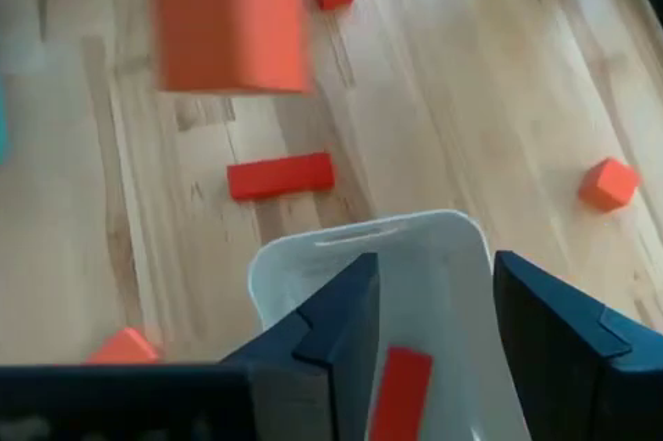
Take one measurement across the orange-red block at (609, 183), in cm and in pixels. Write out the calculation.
Physical span ≈ 3.9 cm
Endpoints: (598, 207), (620, 163)
Span in pixels = √((620 - 598)² + (207 - 163)²) = 49 px
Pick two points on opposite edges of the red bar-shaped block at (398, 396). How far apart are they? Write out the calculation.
Physical span ≈ 3.0 cm
Endpoints: (380, 392), (423, 402)
Span in pixels = √((423 - 380)² + (402 - 392)²) = 44 px
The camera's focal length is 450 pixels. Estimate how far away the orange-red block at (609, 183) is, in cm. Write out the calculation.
Depth = focal length · physical span / span in pixels = 450 · 3.9 / 49 = 35.8 cm
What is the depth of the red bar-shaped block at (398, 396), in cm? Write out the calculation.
Depth = focal length · physical span / span in pixels = 450 · 3.0 / 44 = 30.7 cm
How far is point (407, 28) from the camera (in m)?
0.394
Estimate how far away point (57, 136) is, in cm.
32.9
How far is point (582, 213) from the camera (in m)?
0.368
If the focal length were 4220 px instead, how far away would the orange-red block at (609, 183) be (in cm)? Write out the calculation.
Depth = focal length · physical span / span in pixels = 4220 · 3.9 / 49 = 335.9 cm
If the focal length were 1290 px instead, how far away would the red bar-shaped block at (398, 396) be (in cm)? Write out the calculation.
Depth = focal length · physical span / span in pixels = 1290 · 3.0 / 44 = 88.0 cm
